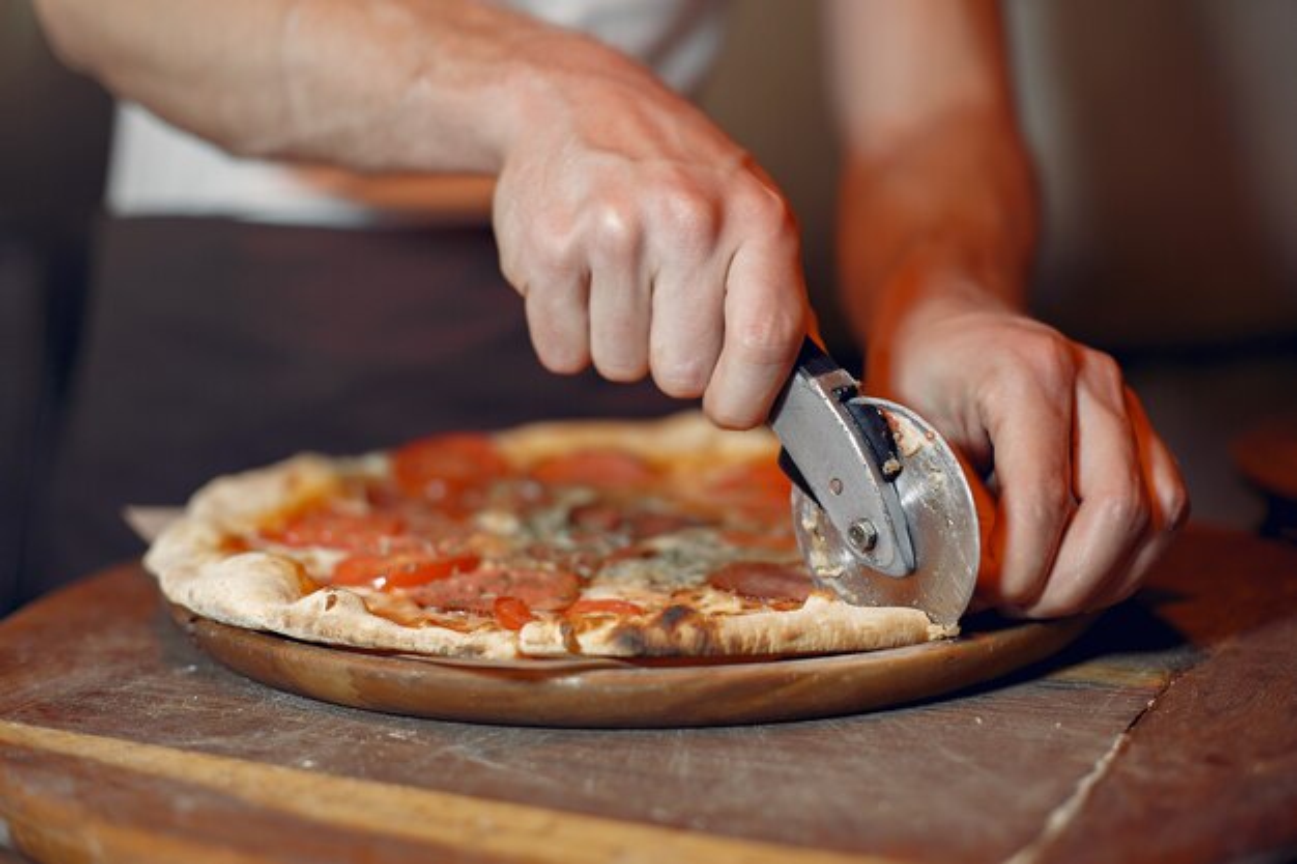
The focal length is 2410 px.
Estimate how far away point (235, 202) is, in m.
1.103
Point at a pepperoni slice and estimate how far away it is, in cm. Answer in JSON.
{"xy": [500, 585], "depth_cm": 79.4}
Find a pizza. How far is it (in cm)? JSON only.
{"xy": [525, 550], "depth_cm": 84.5}
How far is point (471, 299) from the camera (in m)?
1.107
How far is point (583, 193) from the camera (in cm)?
73.1
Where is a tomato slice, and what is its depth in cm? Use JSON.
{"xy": [400, 570], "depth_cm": 80.3}
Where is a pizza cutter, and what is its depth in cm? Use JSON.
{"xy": [875, 494], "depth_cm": 72.9}
